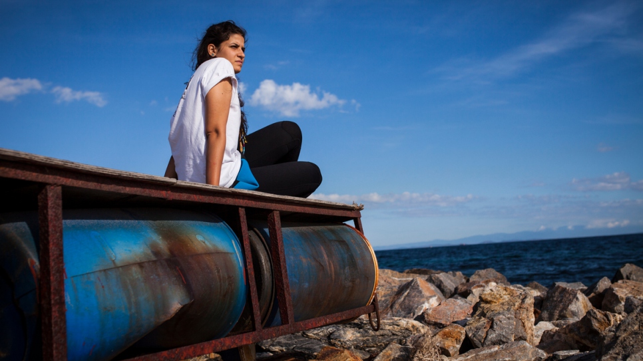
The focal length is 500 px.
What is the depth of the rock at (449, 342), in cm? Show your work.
Edges: (452, 323), (452, 356)
Real size ≈ 26.1 cm
Apparent size = 356 - 323 = 33 px
Distance from the camera = focal length · real size / apparent size = 500 · 26.1 / 33 = 395.5 cm
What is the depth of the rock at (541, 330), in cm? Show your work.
Edges: (532, 344), (553, 324)
Real size ≈ 30.4 cm
Apparent size = √((553 - 532)² + (344 - 324)²) = 29 px
Distance from the camera = focal length · real size / apparent size = 500 · 30.4 / 29 = 524.1 cm
